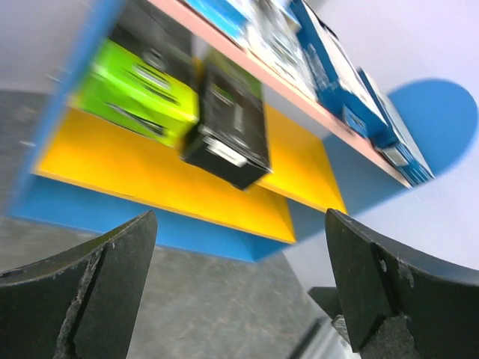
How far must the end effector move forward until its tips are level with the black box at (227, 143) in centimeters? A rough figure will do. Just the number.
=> 15
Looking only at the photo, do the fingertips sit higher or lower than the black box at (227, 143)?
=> lower
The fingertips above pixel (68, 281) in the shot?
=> yes
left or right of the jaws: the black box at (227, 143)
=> left
